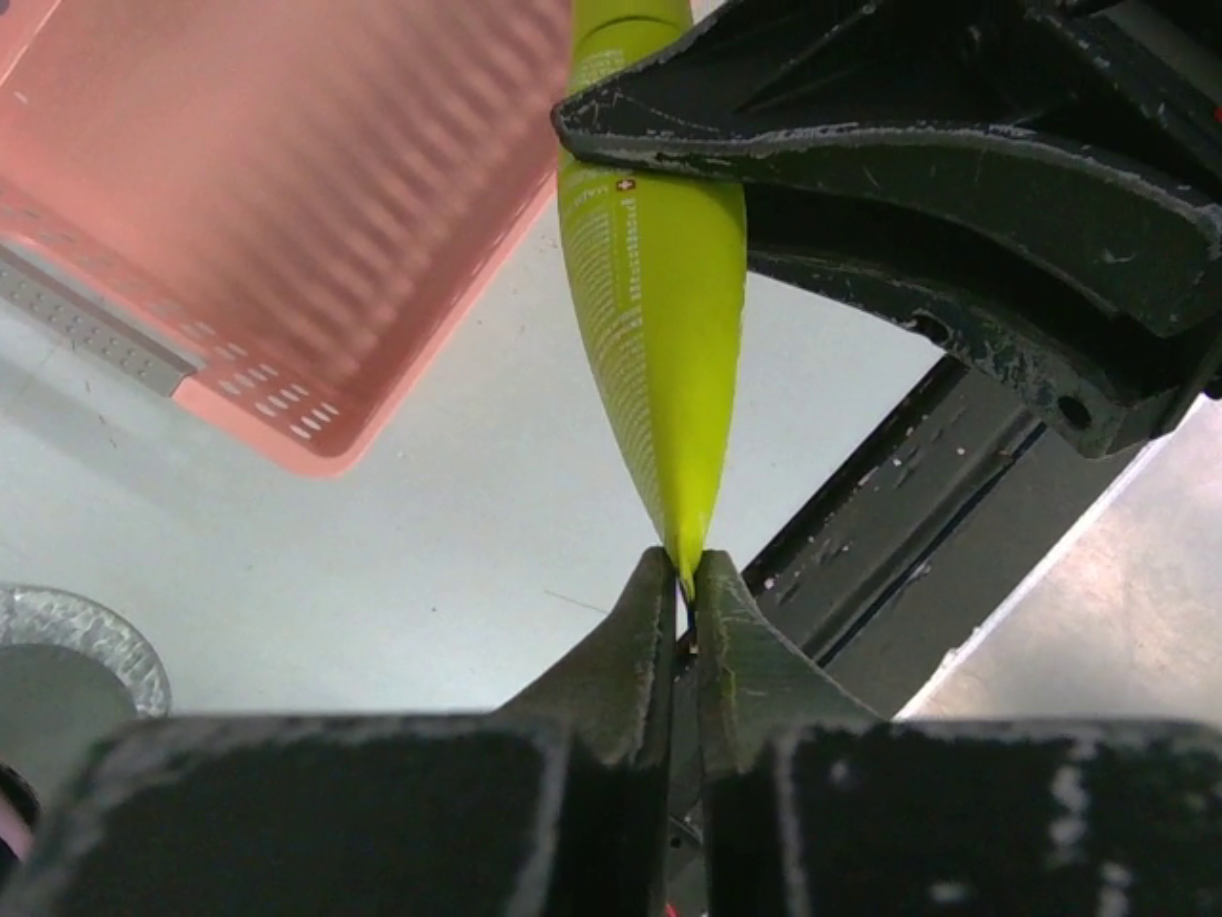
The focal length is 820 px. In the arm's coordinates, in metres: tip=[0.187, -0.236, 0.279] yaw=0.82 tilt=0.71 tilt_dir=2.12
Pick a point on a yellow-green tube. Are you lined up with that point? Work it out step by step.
Yellow-green tube: pixel (652, 228)
Spot straight below the gripper: (578, 400)
Offset right in the image ≈ -0.004 m
Offset up in the image ≈ 0.060 m
Image right, in the arm's axes = (cos(yaw), sin(yaw)) = (cos(0.82), sin(0.82)) = (0.682, 0.731)
Image up, in the arm's axes = (-sin(yaw), cos(yaw)) = (-0.731, 0.682)
Move = offset right × image right + offset up × image up = -0.004 × (0.682, 0.731) + 0.060 × (-0.731, 0.682) = (-0.047, 0.038) m
Target = tip + move = (0.187, -0.236) + (-0.047, 0.038) = (0.140, -0.198) m
Distance to move = √((-0.047)² + 0.038²) = 0.060 m
Lined up (within 0.02 m)? 0.060 ≥ 0.02, so no
